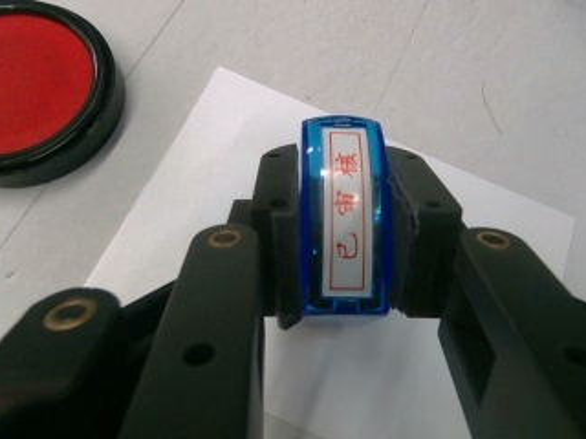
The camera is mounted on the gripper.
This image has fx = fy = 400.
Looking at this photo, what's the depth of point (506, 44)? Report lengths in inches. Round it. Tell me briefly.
Point (506, 44) sits about 7 inches away.
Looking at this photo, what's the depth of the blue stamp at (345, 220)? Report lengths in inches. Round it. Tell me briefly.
The blue stamp at (345, 220) sits about 4 inches away.
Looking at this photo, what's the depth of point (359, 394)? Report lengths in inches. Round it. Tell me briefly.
Point (359, 394) sits about 5 inches away.
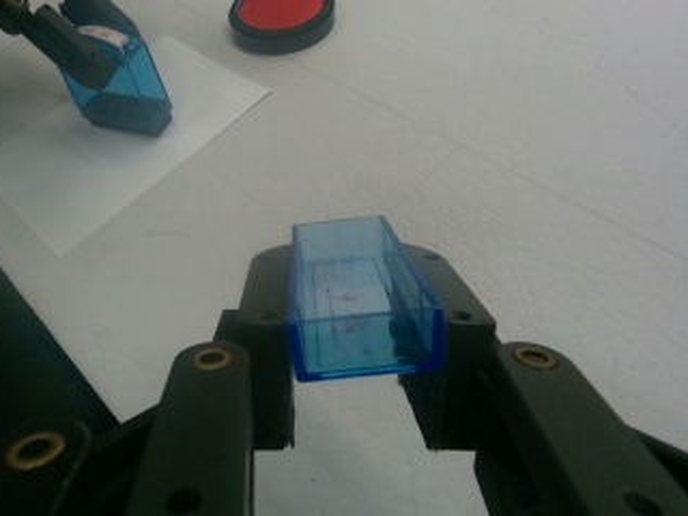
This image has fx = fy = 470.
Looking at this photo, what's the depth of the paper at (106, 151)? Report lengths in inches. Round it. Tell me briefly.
The paper at (106, 151) sits about 10 inches away.
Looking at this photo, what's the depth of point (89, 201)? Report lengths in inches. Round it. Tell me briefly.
Point (89, 201) sits about 9 inches away.
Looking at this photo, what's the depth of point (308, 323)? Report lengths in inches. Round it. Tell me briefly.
Point (308, 323) sits about 3 inches away.
